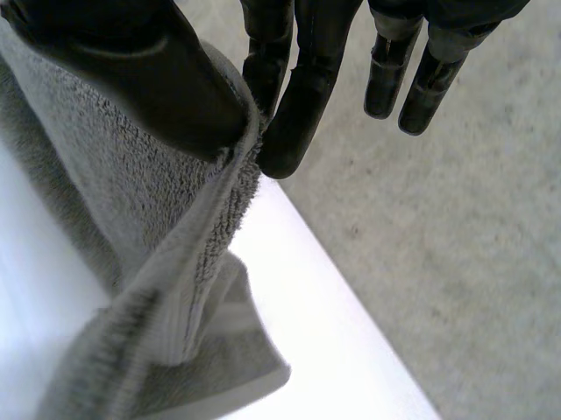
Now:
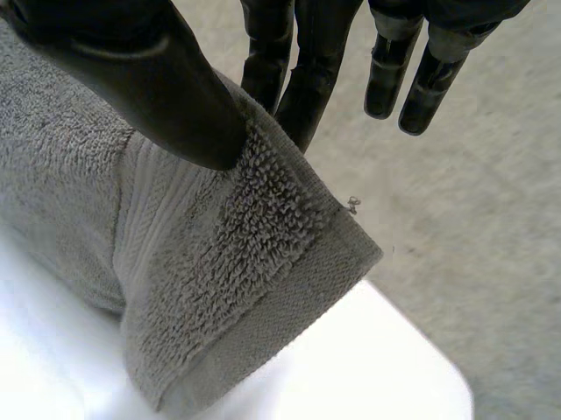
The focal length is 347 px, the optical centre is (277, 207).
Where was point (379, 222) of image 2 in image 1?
[406, 276]
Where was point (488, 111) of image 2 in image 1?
[551, 186]
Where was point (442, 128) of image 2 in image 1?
[496, 193]
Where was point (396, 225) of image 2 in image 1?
[425, 283]
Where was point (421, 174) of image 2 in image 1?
[463, 236]
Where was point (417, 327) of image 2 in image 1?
[426, 396]
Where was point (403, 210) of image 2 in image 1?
[436, 269]
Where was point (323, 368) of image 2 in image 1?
out of view
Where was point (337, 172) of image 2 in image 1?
[371, 214]
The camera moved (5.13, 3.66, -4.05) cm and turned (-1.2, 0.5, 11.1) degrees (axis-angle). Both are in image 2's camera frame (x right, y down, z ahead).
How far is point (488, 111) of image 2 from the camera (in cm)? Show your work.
In image 1: (551, 186)
Lens distortion: small
Without the rotation = (551, 186) rotated by (1.2, -0.5, -11.1) degrees = (537, 127)
Disparity in x = 537 - 488 = 49 px
Pixels from centre = 537 - 277 = 260 px
Depth = (focal length · move right - pixels from centre · move ahead) / disparity = (347 · 5.13 - 260 · (-4.05)) / 49 = (1780.11 - (-1053)) / 49 = 2833.11 / 49 = 57.8 cm
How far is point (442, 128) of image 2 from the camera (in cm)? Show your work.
In image 1: (496, 193)
Lens distortion: small
Without the rotation = (496, 193) rotated by (1.2, -0.5, -11.1) degrees = (485, 144)
Disparity in x = 485 - 442 = 43 px
Pixels from centre = 485 - 277 = 208 px
Depth = (focal length · move right - pixels from centre · move ahead) / disparity = (347 · 5.13 - 208 · (-4.05)) / 43 = (1780.11 - (-842.4)) / 43 = 2622.51 / 43 = 61.0 cm
